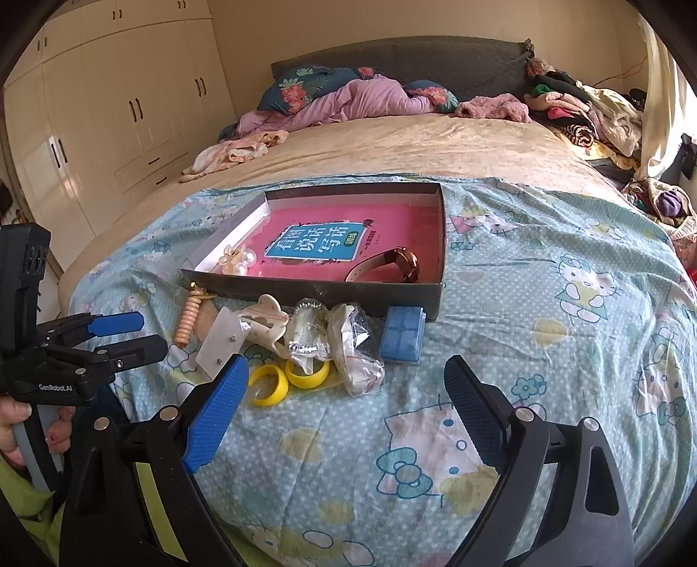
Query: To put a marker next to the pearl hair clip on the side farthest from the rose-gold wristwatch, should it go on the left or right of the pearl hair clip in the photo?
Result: left
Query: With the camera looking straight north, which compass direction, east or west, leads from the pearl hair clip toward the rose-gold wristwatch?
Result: east
